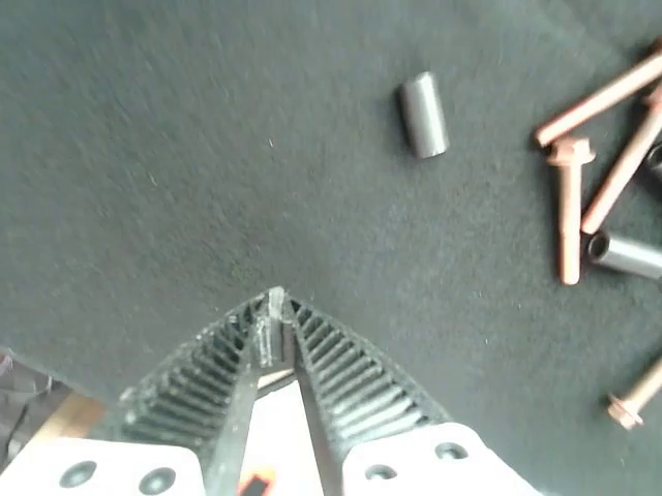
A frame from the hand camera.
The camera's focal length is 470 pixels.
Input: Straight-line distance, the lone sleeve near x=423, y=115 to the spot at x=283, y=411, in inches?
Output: Roughly 6.9 inches.
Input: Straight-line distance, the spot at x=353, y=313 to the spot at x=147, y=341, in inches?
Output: Roughly 4.5 inches.
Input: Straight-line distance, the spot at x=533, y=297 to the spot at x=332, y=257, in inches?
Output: Roughly 4.3 inches.
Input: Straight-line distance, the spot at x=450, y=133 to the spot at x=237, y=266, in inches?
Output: Roughly 5.0 inches.
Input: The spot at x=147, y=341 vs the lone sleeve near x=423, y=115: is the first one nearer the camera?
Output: no
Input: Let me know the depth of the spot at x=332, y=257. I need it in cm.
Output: Roughly 24.7 centimeters from the viewpoint.
